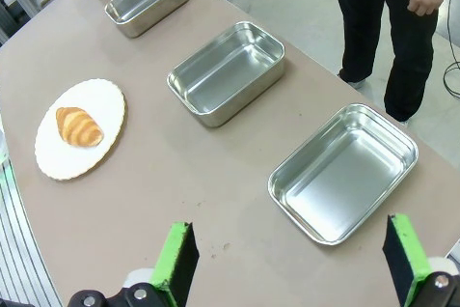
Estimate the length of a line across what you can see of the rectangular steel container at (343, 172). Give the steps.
Real span: about 18.5 cm
Edges: (293, 221), (391, 124)
Span in pixels = sqrt((391 - 293)^2 + (221 - 124)^2) = 138 px
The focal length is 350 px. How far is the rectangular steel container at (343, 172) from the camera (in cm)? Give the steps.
Distance = focal length * real span / span in pixels = 350 * 18.5 / 138 = 46.9 cm
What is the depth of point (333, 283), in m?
0.408
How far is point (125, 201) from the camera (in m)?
0.518
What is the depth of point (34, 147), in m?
0.617
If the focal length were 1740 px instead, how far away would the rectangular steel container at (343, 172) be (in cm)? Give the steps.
Distance = focal length * real span / span in pixels = 1740 * 18.5 / 138 = 233.3 cm
